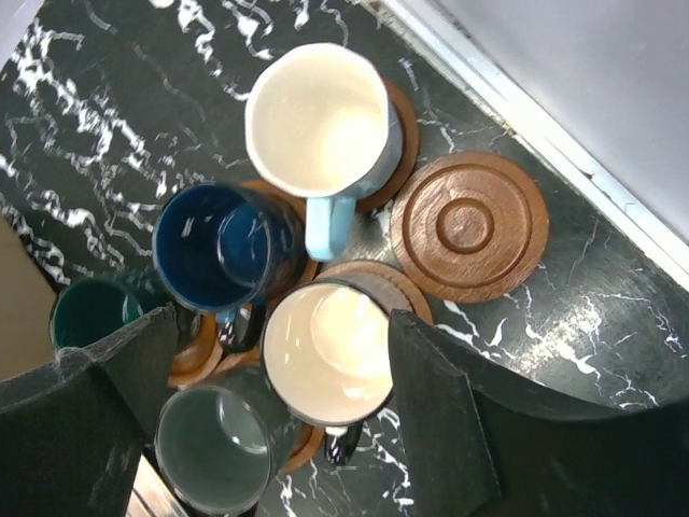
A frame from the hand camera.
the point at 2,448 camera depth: 5.9 centimetres
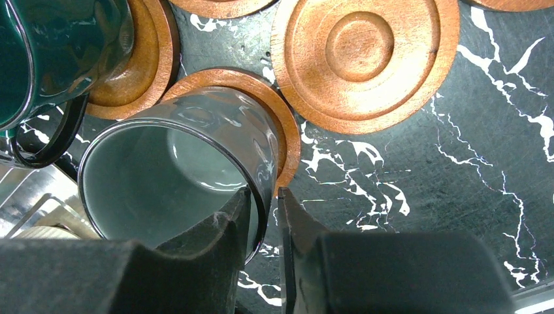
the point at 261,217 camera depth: 12.6 centimetres
